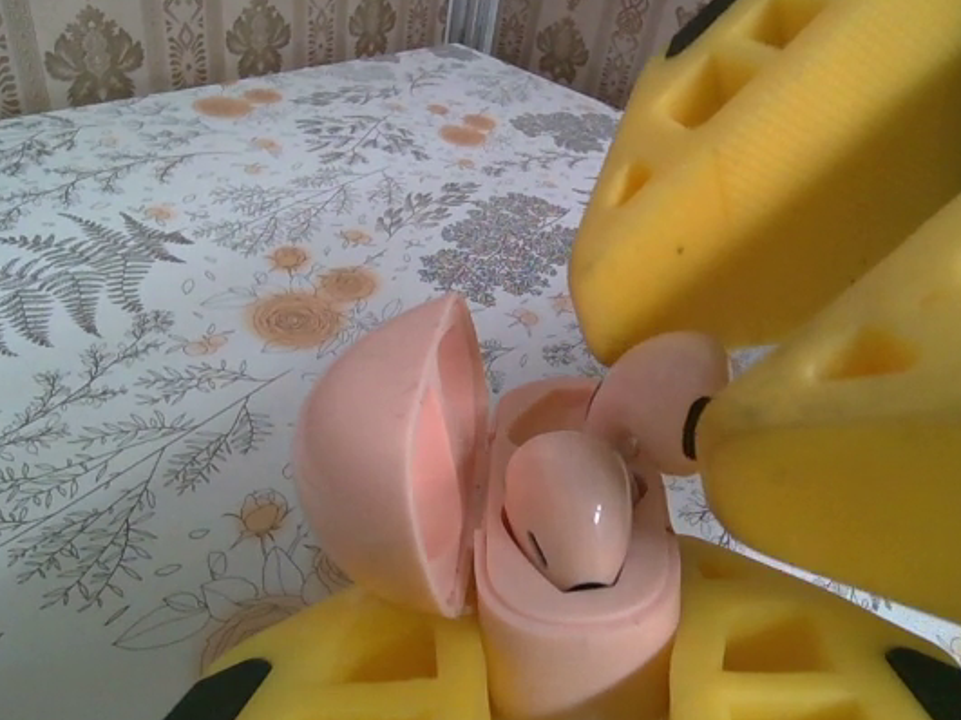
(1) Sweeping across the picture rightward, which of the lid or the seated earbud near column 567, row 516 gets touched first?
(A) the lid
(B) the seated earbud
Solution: (A) the lid
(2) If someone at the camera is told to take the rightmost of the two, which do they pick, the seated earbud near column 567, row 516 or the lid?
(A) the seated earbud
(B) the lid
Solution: (A) the seated earbud
